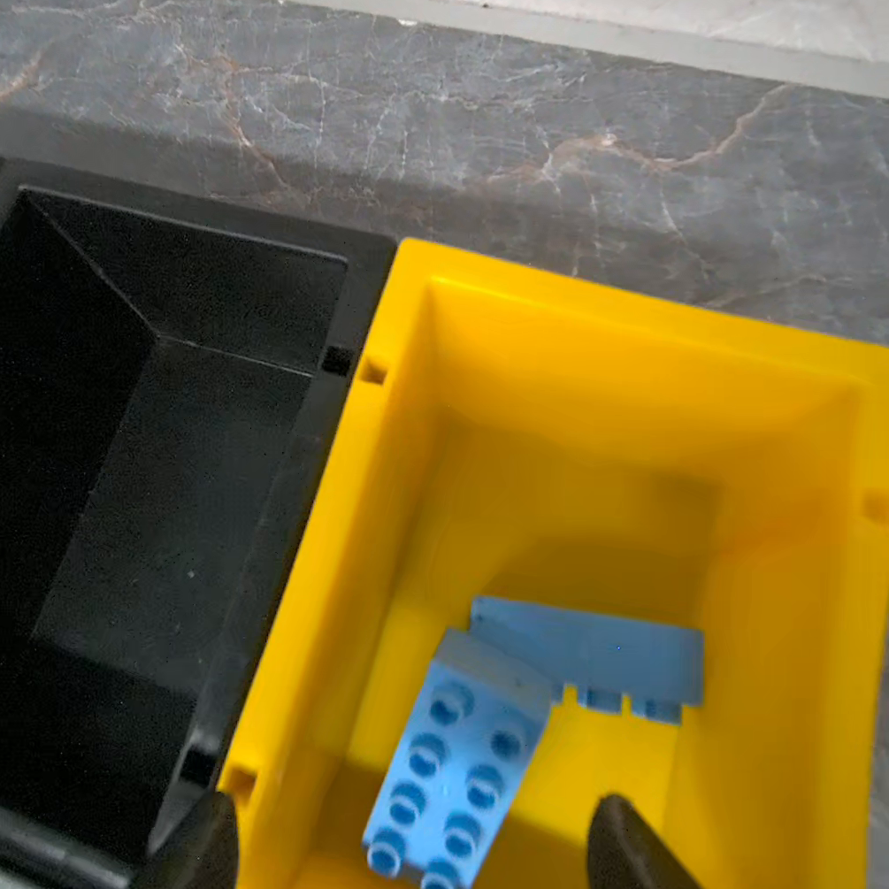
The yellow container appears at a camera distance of 0.201 metres.
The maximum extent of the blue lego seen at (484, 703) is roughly 0.062 metres.
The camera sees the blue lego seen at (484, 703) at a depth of 0.145 metres.
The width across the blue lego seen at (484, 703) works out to 0.031 metres.
